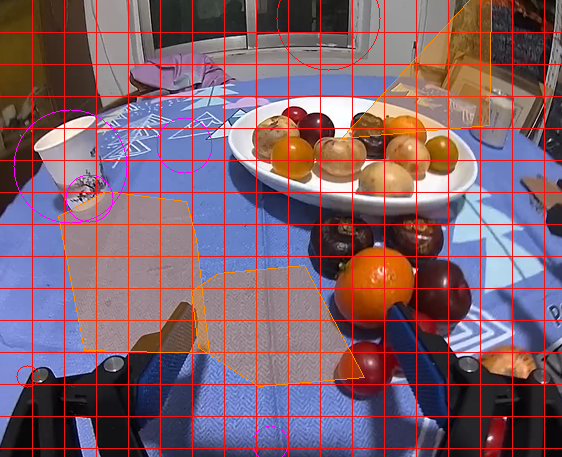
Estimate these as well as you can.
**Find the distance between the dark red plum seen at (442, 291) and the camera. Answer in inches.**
The depth is 5.1 in.

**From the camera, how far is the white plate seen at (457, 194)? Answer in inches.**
The camera is 7.4 in from the white plate seen at (457, 194).

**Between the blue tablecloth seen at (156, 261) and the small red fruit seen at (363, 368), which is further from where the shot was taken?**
Farther: the blue tablecloth

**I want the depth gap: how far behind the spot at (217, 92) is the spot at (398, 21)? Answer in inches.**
It's 24.1 in farther away.

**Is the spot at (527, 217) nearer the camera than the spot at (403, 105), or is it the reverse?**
Should be the spot at (527, 217).

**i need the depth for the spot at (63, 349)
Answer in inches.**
About 5.3 in from the camera.

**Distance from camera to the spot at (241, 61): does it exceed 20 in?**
Yes.

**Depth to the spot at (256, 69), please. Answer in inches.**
It's about 49.2 in away.

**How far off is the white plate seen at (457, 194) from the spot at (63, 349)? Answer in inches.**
Estimated: 11.9 in.

